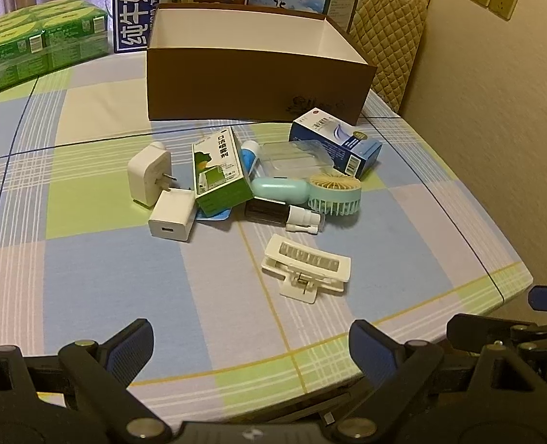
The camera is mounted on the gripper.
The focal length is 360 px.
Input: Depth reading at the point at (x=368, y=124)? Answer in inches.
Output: 23.9 inches.
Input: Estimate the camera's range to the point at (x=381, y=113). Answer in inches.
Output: 25.5 inches.
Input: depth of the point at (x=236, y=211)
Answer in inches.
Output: 16.3 inches.
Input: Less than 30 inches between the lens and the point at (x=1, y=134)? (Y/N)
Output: Y.
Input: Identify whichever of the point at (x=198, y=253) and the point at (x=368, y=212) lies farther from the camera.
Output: The point at (x=368, y=212).
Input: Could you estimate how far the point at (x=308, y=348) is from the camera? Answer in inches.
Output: 12.3 inches.
